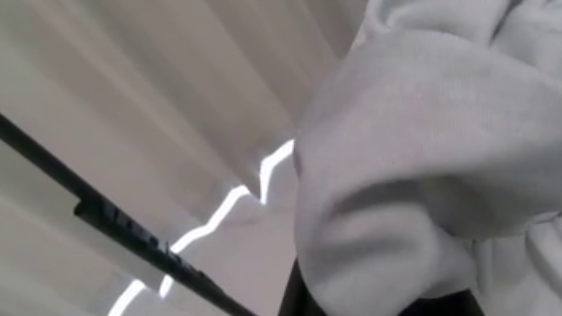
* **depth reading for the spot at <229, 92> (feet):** 4.7
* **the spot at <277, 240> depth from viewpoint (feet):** 4.7
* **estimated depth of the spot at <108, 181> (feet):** 4.5
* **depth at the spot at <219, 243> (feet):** 5.0
